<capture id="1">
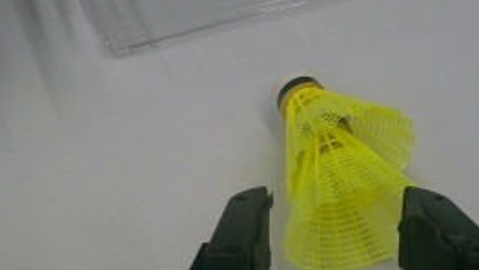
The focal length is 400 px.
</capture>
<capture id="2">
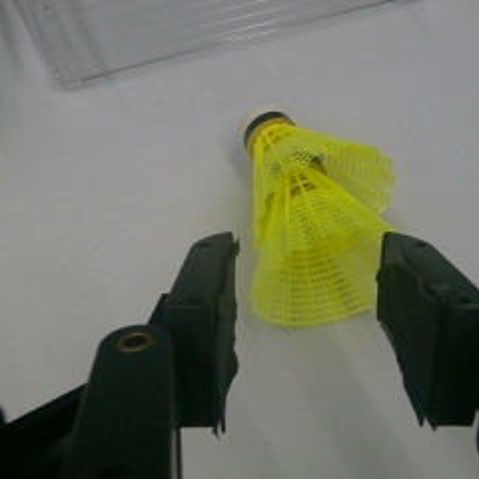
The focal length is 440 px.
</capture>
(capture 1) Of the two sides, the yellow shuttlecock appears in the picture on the right.
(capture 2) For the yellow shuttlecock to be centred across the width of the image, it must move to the left.
